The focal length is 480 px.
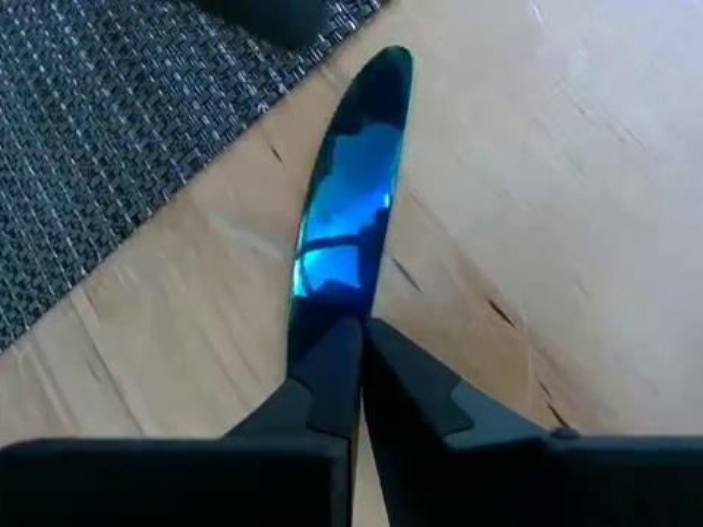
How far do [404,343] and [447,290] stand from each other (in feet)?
0.083

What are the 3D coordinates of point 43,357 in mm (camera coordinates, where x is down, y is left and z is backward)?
(31, 100, -148)

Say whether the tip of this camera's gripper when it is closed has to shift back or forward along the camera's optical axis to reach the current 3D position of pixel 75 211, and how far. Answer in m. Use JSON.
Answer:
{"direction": "forward", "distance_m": 0.036}

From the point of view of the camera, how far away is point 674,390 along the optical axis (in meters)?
0.098

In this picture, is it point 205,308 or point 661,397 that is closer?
point 661,397

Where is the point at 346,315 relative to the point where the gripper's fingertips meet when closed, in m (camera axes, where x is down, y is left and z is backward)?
(-0.006, 0.007, -0.005)

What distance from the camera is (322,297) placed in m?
0.115

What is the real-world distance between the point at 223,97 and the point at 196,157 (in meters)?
0.018

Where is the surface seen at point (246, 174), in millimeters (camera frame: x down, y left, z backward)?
(-24, 28, -127)

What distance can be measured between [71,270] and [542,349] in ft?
0.450

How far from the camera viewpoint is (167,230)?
135 millimetres

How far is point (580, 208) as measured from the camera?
0.103 metres

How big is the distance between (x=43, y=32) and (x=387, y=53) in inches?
4.67

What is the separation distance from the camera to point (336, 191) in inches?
4.45

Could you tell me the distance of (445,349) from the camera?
0.364 feet

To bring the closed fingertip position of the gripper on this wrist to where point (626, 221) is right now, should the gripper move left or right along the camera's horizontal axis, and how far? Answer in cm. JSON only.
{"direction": "right", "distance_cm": 5.1}

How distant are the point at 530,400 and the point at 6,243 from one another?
166 mm

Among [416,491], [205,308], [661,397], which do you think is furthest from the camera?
[205,308]

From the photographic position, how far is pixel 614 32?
10.1cm

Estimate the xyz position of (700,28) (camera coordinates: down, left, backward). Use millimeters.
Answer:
(-47, -69, -97)

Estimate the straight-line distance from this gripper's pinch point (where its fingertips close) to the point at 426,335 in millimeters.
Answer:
12

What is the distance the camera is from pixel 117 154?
0.140 meters

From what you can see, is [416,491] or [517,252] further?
[517,252]

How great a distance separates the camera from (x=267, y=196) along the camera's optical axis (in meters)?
0.126

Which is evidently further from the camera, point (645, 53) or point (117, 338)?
point (117, 338)

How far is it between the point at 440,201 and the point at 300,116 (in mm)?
43

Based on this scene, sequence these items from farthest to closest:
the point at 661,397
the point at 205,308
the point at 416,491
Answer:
1. the point at 205,308
2. the point at 661,397
3. the point at 416,491
